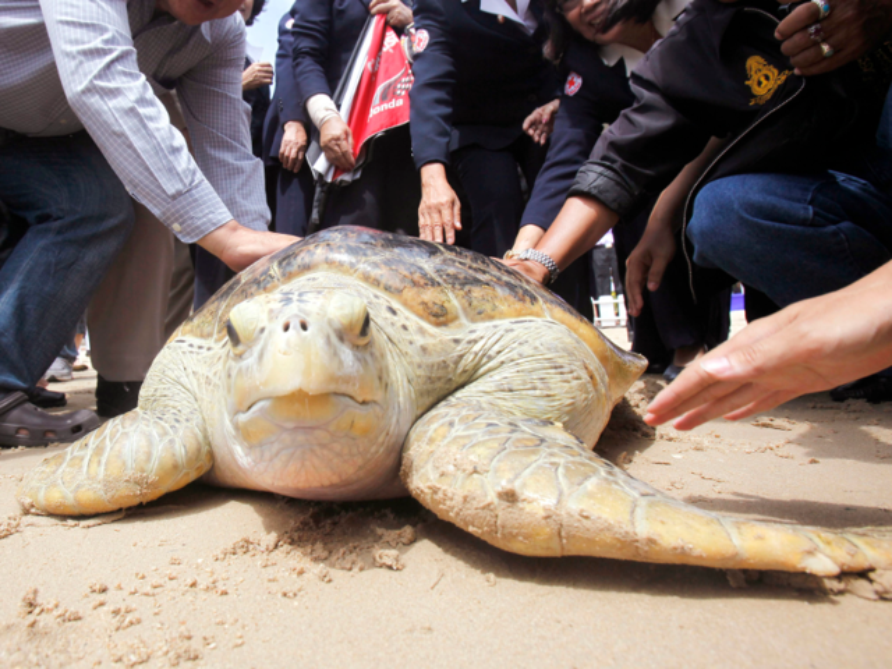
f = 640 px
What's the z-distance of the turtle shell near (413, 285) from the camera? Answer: roughly 862 mm
